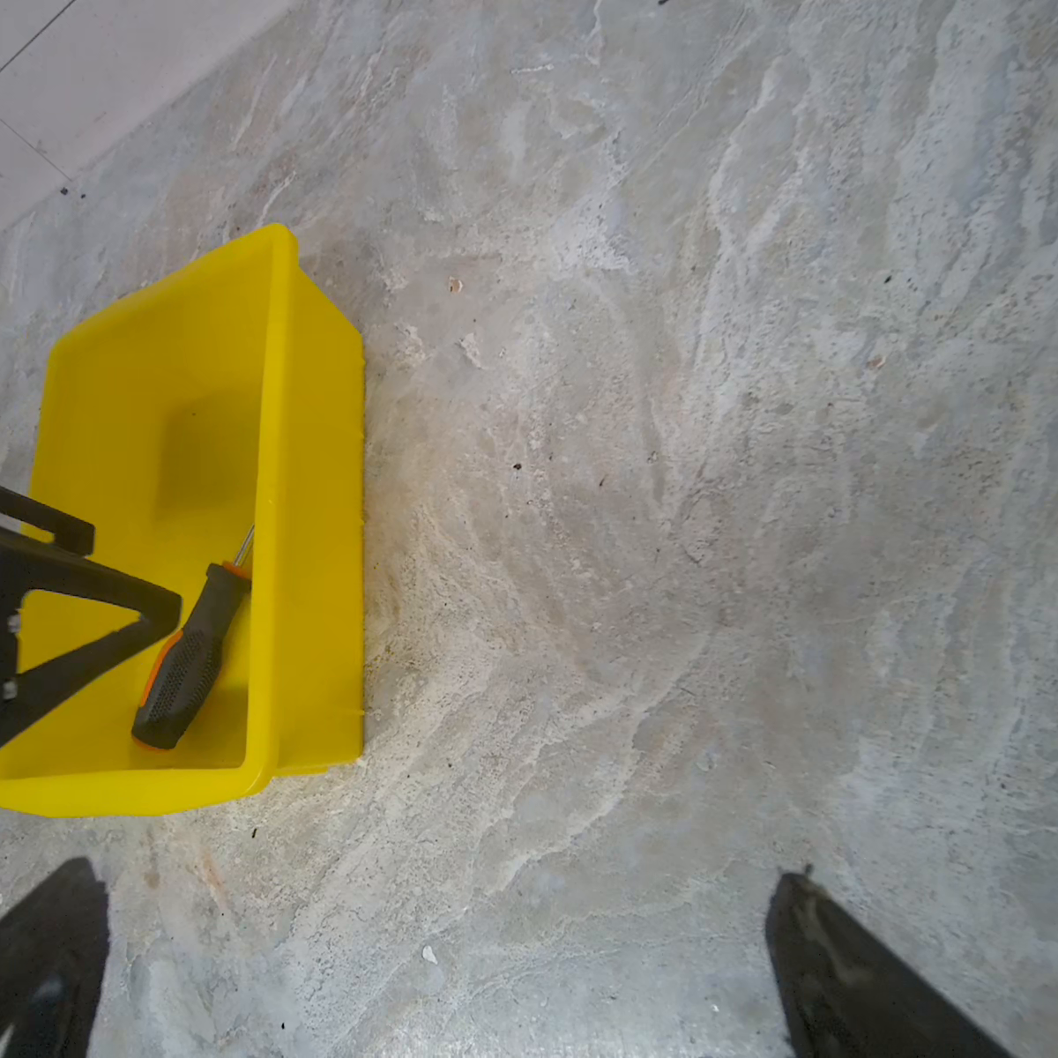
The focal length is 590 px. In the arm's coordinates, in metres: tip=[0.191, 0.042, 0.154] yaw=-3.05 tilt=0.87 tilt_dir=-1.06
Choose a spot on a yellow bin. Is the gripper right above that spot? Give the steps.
Yellow bin: pixel (203, 402)
Going straight down, the gripper lands at: (637, 810)
Gap right in the image ≈ -0.255 m
Gap up in the image ≈ 0.223 m
Image right, in the arm's axes = (cos(yaw), sin(yaw)) = (cos(-3.05), sin(-3.05)) = (-0.996, -0.091)
Image up, in the arm's axes = (-sin(yaw), cos(yaw)) = (0.091, -0.996)
Move = gap right * image right + gap up * image up = -0.255 * (-0.996, -0.091) + 0.223 * (0.091, -0.996) = (0.274, -0.199) m
Goal = tip + move = (0.191, 0.042) + (0.274, -0.199) = (0.465, -0.157) m
Length of the move = sqrt(0.274^2 + (-0.199)^2) = 0.339 m
Lined up (within 0.02 m)? 0.339 >= 0.02, so no
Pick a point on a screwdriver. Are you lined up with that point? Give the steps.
Screwdriver: pixel (190, 659)
Going straight down, the gripper lands at: (637, 810)
Gap right in the image ≈ -0.226 m
Gap up in the image ≈ 0.066 m
Image right, in the arm's axes = (cos(yaw), sin(yaw)) = (cos(-3.05), sin(-3.05)) = (-0.996, -0.091)
Image up, in the arm's axes = (-sin(yaw), cos(yaw)) = (0.091, -0.996)
Move = gap right * image right + gap up * image up = -0.226 * (-0.996, -0.091) + 0.066 * (0.091, -0.996) = (0.231, -0.045) m
Goal = tip + move = (0.191, 0.042) + (0.231, -0.045) = (0.422, -0.003) m
Length of the move = sqrt(0.231^2 + (-0.045)^2) = 0.235 m
Lined up (within 0.02 m)? 0.235 >= 0.02, so no
